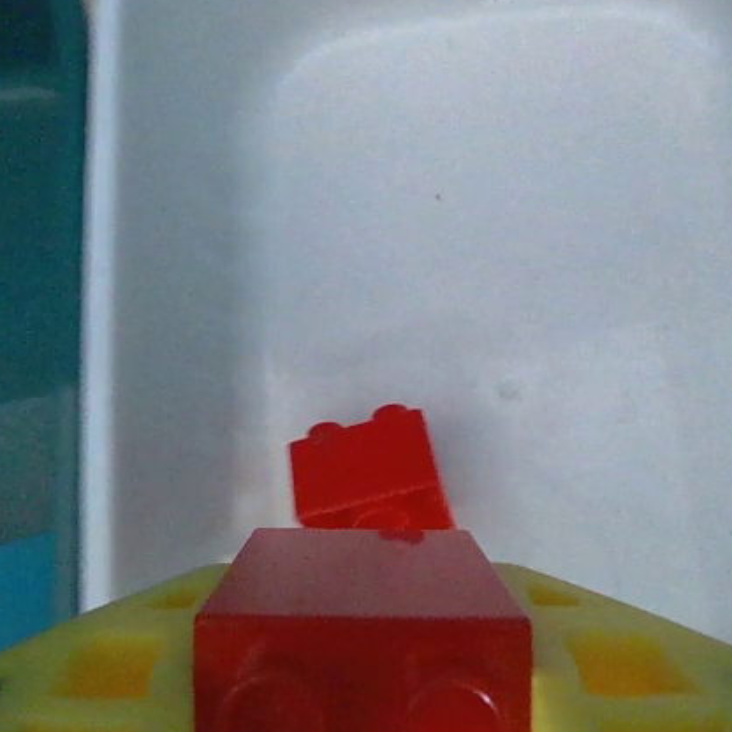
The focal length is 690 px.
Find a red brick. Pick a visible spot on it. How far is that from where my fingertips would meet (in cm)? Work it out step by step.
Where the fingertips would meet: pixel (363, 604), depth ≈ 9.3 cm
Red brick: pixel (365, 632), depth ≈ 6.1 cm
Ahead = object depth − fingertip depth = 6.1 − 9.3 = -3.2 cm
Right of the fingertips ≈ 0.0 cm
Down from the fingertips ≈ -0.9 cm
Total distance = √(ahead² + right² + down²) = √((-3.2)² + 0.0² + (-0.9)²) = 3.3 cm
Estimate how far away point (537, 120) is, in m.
0.187
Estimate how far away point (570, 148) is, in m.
0.185
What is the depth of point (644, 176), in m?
0.181
